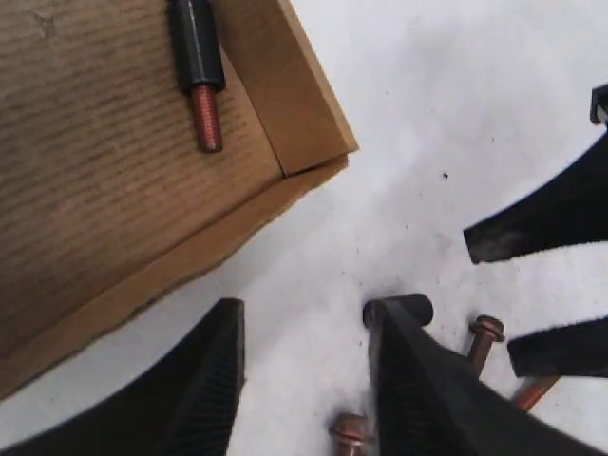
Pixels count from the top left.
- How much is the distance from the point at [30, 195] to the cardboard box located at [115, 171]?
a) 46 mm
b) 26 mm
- b) 26 mm
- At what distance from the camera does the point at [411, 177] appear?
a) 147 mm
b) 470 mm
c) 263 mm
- c) 263 mm
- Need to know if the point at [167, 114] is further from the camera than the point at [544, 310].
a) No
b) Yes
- a) No
